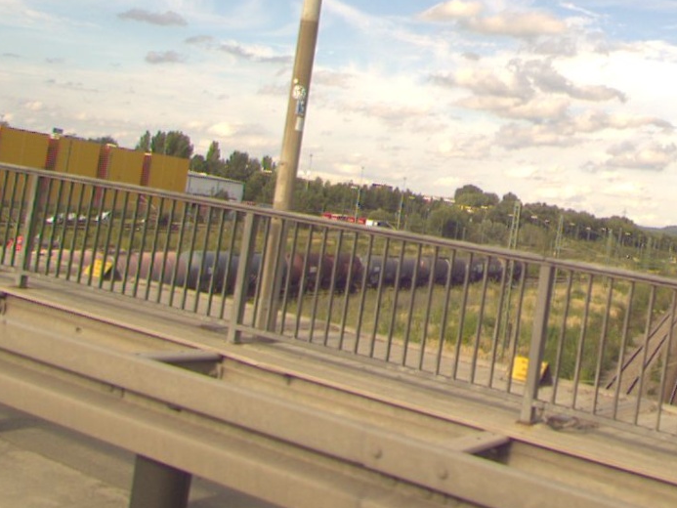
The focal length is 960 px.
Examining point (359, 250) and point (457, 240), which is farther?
point (359, 250)

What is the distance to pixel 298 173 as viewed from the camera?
7.60 m

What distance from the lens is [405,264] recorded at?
6.48 meters

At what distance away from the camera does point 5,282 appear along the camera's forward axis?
915cm

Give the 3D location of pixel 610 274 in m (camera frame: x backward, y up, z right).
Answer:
(-5.44, -0.12, 1.56)

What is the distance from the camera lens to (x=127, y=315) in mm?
8219

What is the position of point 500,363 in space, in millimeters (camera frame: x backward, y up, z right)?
(-62069, -6860, 10462)

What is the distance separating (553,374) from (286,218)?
192ft

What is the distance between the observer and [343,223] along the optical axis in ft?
22.1

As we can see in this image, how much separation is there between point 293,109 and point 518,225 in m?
57.1

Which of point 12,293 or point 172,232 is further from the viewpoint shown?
point 12,293

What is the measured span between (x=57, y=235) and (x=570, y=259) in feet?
15.9

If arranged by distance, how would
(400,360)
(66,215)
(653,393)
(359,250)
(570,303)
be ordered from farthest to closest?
(653,393) → (400,360) → (66,215) → (359,250) → (570,303)

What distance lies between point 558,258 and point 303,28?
2.92 m

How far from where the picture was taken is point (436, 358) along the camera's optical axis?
176ft

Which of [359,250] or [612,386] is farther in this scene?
[612,386]

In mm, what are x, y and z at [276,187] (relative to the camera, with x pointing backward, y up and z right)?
(-7502, 491, -435)

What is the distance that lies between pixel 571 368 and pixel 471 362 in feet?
29.5

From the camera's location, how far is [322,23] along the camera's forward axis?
7629mm

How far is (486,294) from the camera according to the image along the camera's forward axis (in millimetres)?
6016

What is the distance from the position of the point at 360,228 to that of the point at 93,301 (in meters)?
3.10

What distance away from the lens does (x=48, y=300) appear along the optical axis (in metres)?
8.51

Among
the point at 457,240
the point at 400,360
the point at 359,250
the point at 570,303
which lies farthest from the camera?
the point at 400,360
